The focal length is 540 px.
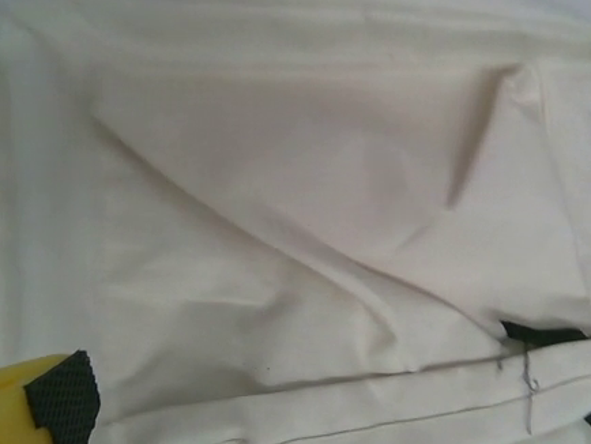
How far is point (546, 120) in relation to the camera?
0.900 ft

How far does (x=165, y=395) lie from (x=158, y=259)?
53 millimetres

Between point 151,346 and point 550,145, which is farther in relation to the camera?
point 550,145

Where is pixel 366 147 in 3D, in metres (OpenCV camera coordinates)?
(0.033, -0.034, 0.244)

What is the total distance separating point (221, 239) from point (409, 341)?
0.094 m

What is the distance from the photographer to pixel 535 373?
0.253 metres

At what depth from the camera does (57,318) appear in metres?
0.225

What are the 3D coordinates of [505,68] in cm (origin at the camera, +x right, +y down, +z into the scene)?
(11.1, -8.1, 26.8)

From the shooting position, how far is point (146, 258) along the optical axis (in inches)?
8.91

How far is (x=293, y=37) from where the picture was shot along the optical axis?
9.68 inches

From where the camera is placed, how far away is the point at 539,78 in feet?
0.896

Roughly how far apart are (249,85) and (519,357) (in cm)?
18.1

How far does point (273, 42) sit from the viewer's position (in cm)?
24.5

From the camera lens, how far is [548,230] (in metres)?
0.271

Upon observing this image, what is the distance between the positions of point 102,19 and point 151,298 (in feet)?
0.400

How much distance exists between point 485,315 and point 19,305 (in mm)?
202

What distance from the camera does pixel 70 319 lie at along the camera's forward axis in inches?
8.87

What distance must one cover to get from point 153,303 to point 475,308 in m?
0.146

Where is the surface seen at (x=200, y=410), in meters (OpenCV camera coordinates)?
(-0.034, 0.067, 0.202)
